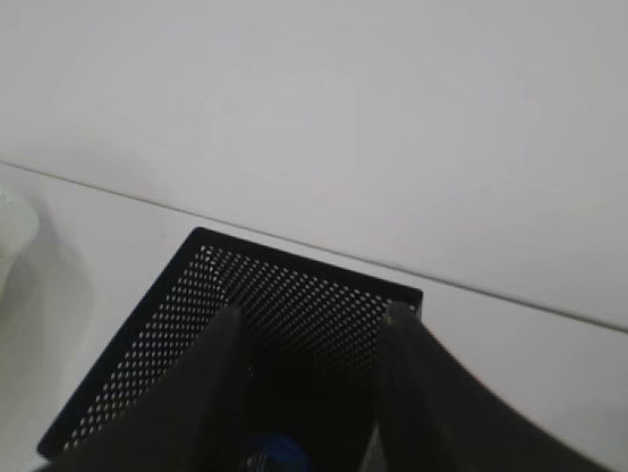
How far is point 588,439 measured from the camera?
222 millimetres

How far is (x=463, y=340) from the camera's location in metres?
0.25

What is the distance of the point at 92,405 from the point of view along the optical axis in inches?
5.59

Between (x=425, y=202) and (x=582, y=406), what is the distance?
12.5cm

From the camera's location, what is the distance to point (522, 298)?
264 mm

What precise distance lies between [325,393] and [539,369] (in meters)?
0.09

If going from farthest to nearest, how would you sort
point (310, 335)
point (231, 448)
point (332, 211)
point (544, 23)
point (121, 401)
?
point (544, 23) → point (332, 211) → point (310, 335) → point (121, 401) → point (231, 448)

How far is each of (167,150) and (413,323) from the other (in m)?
0.29

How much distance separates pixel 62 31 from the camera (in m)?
0.48

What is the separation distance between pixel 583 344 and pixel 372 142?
16.5 centimetres

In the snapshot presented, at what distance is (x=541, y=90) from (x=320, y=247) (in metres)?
0.19

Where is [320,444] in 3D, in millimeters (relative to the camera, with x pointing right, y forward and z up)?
(2, 217, -79)

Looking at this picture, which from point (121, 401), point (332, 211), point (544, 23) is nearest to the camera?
point (121, 401)

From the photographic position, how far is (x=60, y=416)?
135 millimetres

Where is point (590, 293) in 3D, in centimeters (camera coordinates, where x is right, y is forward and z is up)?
(12.8, 26.3, -2.6)

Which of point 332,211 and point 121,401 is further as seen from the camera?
point 332,211

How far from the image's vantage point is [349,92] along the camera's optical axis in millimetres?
381

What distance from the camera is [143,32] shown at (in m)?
0.46

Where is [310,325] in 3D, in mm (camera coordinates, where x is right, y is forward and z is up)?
(-1, 183, -29)

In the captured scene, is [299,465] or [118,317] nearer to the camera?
[299,465]

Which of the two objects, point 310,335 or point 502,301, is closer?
point 310,335

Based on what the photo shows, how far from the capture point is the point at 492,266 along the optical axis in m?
0.28
